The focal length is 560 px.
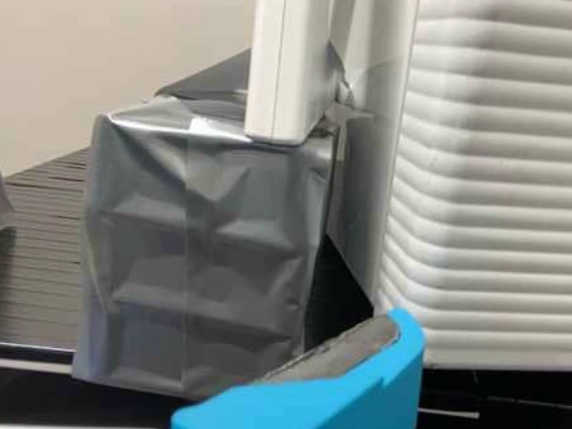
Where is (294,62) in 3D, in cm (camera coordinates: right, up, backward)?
(0.3, 4.8, -18.3)

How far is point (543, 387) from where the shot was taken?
0.255 m

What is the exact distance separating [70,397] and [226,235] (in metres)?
0.139

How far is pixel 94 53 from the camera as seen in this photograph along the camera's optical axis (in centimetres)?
79.1

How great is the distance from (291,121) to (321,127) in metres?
0.028

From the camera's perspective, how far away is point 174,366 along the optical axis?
227 mm

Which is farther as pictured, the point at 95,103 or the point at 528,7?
the point at 95,103

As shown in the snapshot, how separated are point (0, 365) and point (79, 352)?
0.213 feet

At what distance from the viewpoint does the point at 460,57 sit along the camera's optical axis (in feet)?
0.542

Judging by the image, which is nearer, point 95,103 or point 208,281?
point 208,281

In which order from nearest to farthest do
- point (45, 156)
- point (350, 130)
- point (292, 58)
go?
point (292, 58) < point (350, 130) < point (45, 156)

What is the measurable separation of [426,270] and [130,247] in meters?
0.109

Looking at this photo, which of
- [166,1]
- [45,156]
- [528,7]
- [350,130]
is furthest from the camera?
[45,156]

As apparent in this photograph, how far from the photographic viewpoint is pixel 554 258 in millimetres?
179

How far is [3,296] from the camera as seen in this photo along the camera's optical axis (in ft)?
1.034

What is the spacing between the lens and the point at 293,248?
203 mm

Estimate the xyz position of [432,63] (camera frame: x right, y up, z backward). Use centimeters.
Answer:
(4.6, 4.7, -17.6)

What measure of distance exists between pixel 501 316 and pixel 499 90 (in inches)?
2.95

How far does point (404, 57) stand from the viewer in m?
0.199

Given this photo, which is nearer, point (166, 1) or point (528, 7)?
point (528, 7)

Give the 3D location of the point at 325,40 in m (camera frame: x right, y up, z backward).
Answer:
(0.015, 0.063, -0.207)

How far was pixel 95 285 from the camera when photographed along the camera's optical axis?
221 millimetres
